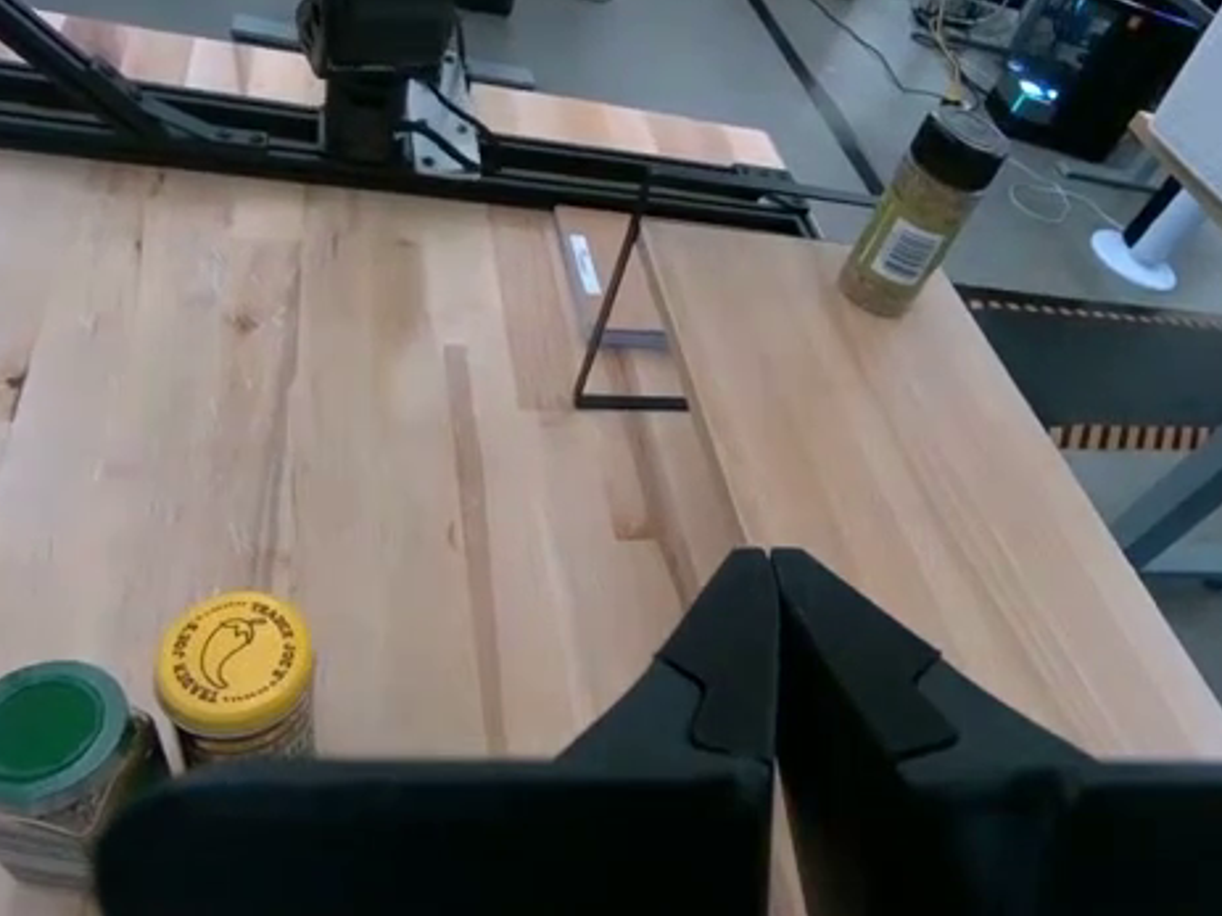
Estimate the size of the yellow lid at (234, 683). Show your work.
Actual size ≈ 5.0 cm
Endpoints: (234, 592), (234, 735)
Apparent size = 735 - 592 = 143 px
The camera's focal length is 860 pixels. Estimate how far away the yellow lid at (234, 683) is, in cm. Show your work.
Depth = focal length * actual size / apparent size = 860 * 5.0 / 143 = 30.1 cm
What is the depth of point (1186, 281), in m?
2.98
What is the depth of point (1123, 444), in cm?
220.6
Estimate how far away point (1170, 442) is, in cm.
228.6
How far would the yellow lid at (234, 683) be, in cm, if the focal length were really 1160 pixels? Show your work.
Depth = focal length * actual size / apparent size = 1160 * 5.0 / 143 = 40.6 cm
